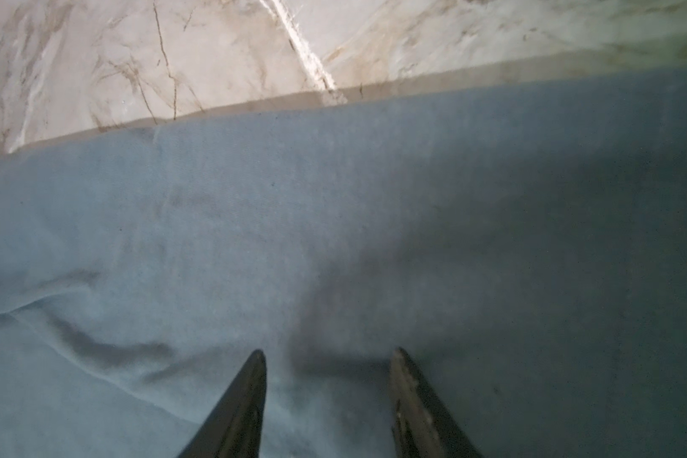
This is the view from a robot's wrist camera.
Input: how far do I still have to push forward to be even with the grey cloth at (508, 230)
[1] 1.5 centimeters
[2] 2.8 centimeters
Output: [1]
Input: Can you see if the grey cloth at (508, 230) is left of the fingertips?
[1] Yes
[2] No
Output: [2]
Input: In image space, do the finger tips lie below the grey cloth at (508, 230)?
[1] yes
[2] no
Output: [1]
